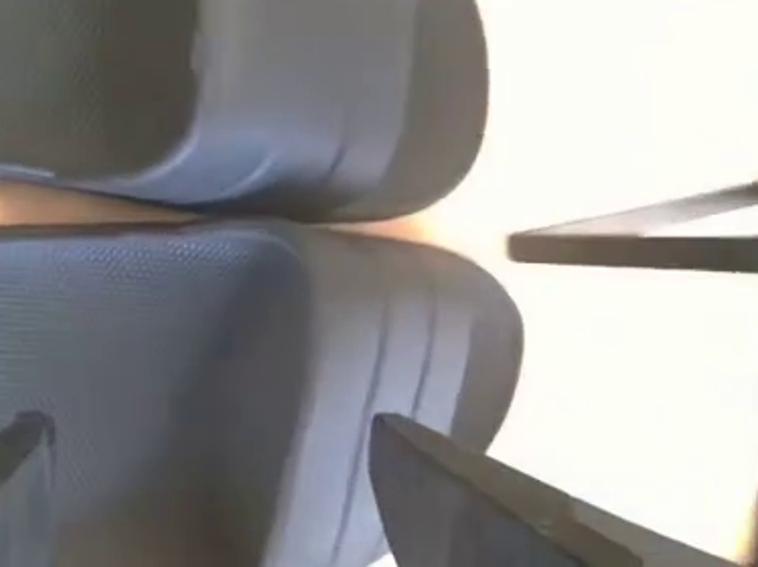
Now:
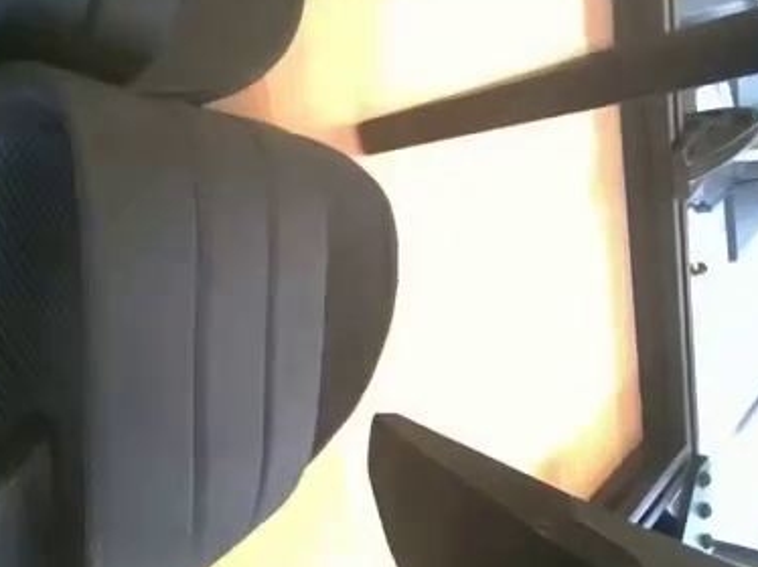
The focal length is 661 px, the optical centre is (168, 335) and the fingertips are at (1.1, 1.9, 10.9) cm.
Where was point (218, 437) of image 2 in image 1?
[360, 492]
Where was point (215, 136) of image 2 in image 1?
[399, 273]
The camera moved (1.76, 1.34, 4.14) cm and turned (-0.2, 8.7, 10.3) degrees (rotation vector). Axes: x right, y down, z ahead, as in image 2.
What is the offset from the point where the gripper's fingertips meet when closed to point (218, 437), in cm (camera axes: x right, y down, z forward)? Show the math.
Match in image 1: (360, 492)
Lens distortion: small
With the camera's turn undone = (360, 492) rotated by (0.2, -8.7, -10.3) degrees = (279, 457)
Shift in x = 279 - 218 = 61 px
Pixels from centre = 279 - 168 = 111 px
Depth = (focal length · move right - pixels from centre · move ahead) / shift = (661 · 1.76 - 111 · 4.14) / 61 = (1163.36 - 459.54) / 61 = 703.82 / 61 = 11.5 cm
Right of the camera = (x - centre x) · depth / focal length = (218 - 168) · 11.5 / 661 = 0.9 cm
Down from the camera = (y - centre y) · depth / focal length = (437 - 335) · 11.5 / 661 = 1.8 cm
Offset = (right, down, depth) - fingertips = (0.9, 1.8, 11.5) - (1.1, 1.9, 10.9) = (-0.2, -0.1, 0.6) cm
Between the fingers? maybe
